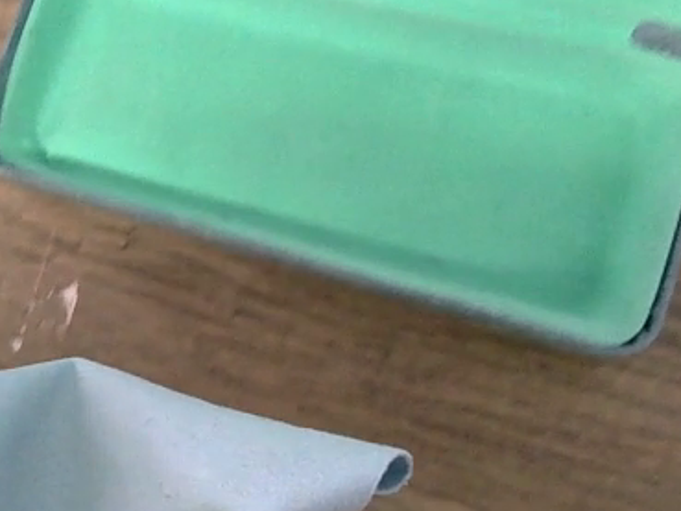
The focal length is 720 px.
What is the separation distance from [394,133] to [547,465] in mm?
85

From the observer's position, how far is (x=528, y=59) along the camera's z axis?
178 mm

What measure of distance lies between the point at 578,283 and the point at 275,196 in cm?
7.3

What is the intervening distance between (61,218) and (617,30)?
137 mm

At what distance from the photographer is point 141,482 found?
3.93 inches

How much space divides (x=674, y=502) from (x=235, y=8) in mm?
156

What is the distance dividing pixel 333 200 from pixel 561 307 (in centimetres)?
5.8

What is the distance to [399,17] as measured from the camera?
0.179 m

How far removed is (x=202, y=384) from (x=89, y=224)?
0.052 metres

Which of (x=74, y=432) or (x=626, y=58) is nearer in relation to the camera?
(x=74, y=432)

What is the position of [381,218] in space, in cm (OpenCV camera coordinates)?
(0.9, -0.8, 17.6)

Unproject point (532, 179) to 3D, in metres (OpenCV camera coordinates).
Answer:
(0.044, -0.017, 0.176)

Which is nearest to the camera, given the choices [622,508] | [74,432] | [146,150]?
[74,432]

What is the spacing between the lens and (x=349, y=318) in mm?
173

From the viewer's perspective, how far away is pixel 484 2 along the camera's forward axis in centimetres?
16.7

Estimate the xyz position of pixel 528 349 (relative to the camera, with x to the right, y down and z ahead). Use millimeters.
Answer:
(42, 22, 169)

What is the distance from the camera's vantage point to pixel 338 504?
3.52 inches

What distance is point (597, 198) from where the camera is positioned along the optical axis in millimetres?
174

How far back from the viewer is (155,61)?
0.617ft

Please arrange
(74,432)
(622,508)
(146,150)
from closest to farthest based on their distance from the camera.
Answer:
(74,432)
(622,508)
(146,150)

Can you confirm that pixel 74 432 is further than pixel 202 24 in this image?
No

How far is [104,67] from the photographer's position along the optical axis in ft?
0.617
